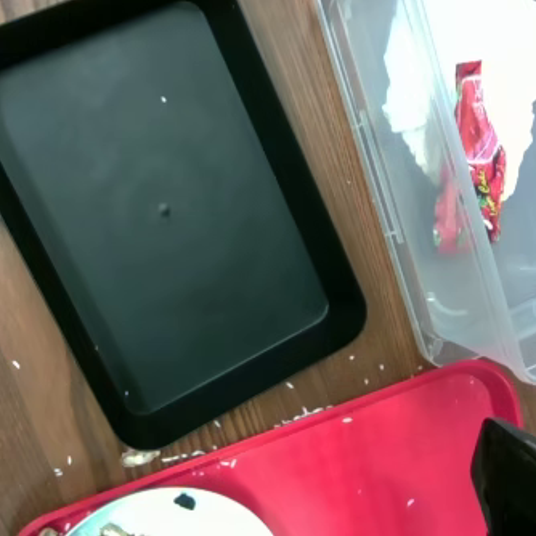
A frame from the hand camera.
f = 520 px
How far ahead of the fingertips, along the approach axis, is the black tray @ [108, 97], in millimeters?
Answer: Roughly 287 millimeters ahead of the tips.
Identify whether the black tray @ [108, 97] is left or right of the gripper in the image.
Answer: Left, no doubt.
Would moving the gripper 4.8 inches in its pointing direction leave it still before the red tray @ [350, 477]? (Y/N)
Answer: Y
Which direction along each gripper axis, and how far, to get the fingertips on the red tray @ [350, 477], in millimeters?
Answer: Move the gripper 97 millimeters right, 254 millimeters down and 216 millimeters forward.
